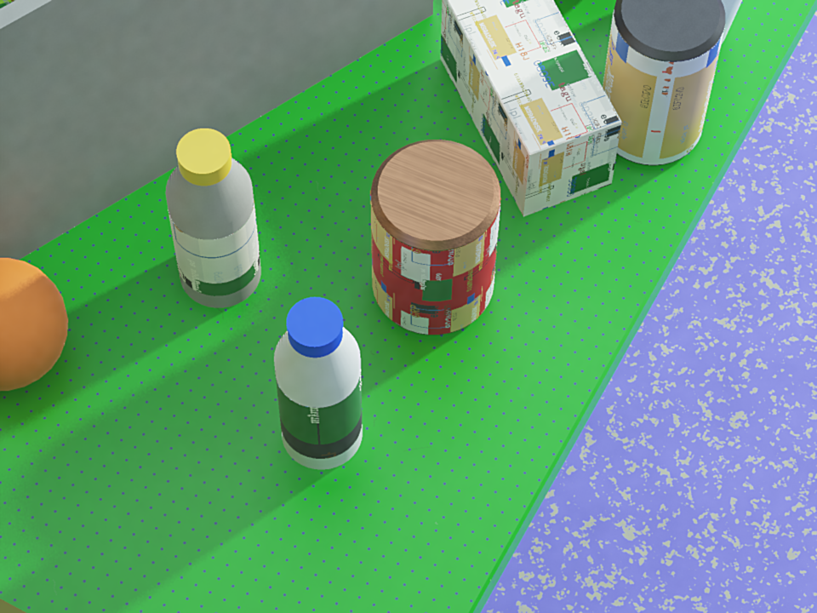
Relative to the camera, the spot at pixel <313, 363> sits at a depth of 4.0 ft.
The camera's distance to the bottle @ <213, 221> comes out to 4.2 ft.
The box @ <531, 98> sits 4.4 ft from the camera.
The camera's distance to the spot at pixel <65, 29> comes out to 4.0 ft.
The spot at pixel <367, 492> sits 4.3 ft from the camera.
The depth of the can @ <434, 236> is 4.1 ft.
The estimated depth of the spot at pixel <551, 58> from the camera is 4.4 ft.
As far as I can tell, the spot at pixel <347, 458> is 4.3 ft from the camera.
